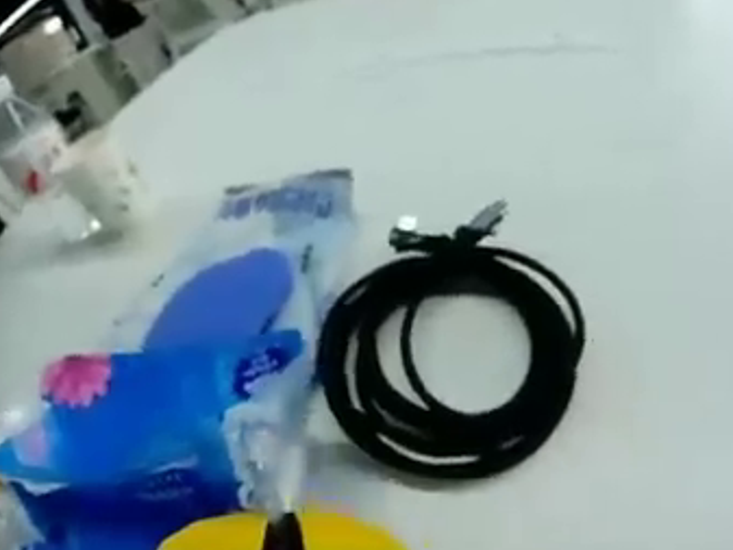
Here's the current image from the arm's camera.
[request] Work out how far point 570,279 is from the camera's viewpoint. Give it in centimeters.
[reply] 20.6 cm
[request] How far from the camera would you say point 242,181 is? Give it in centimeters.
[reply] 35.9 cm
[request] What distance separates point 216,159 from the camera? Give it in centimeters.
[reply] 40.6 cm
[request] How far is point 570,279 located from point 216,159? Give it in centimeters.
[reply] 32.9 cm
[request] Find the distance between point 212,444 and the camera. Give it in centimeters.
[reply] 11.5 cm
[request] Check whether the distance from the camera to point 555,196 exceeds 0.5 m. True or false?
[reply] false
